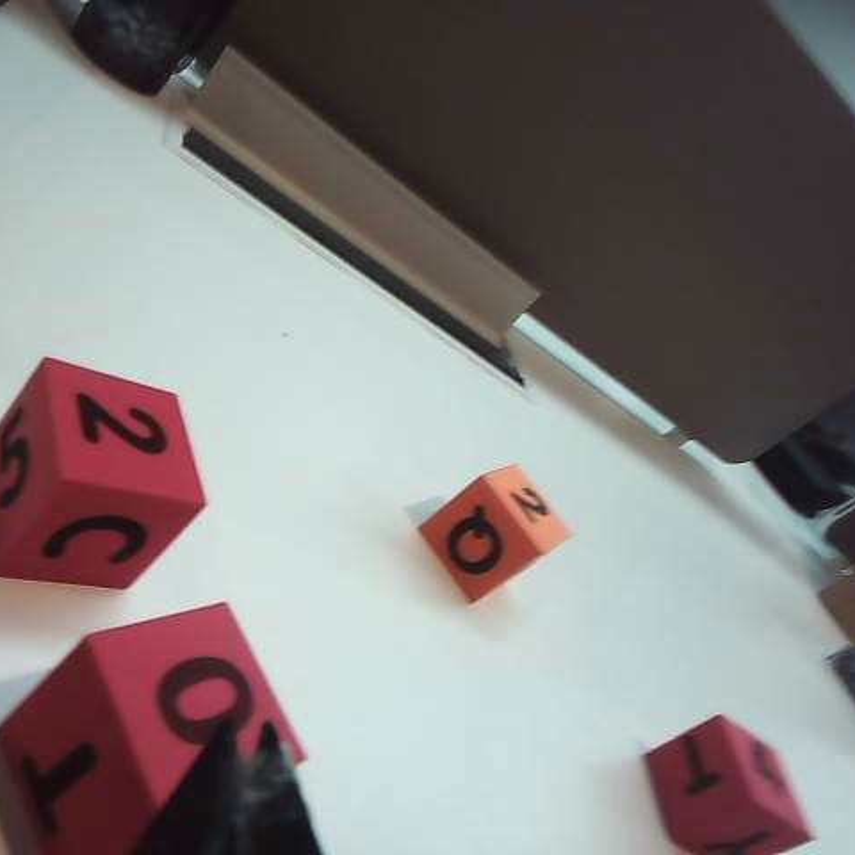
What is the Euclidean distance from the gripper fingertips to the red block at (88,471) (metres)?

0.157

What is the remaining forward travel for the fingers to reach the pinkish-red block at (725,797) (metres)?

0.200

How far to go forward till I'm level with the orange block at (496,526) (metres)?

0.282

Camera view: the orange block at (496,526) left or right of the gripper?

right

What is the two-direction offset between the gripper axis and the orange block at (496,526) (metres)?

0.097 to the right, then 0.170 down

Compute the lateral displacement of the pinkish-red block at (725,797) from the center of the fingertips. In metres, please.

0.205 to the right

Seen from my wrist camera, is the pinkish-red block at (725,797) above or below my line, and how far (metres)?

0.273 down

